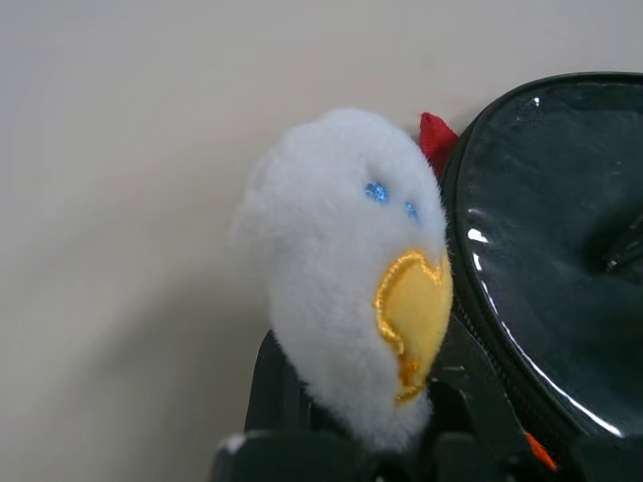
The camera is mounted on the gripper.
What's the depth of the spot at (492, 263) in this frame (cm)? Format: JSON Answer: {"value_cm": 13.1}
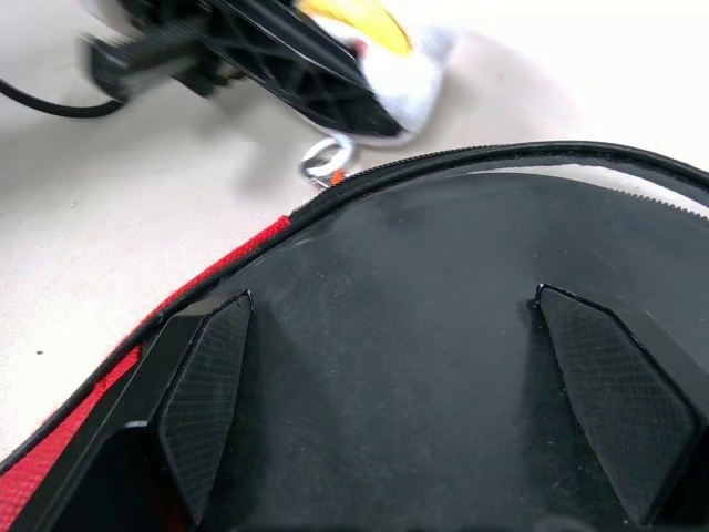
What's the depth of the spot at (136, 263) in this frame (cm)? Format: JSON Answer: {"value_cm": 14.0}
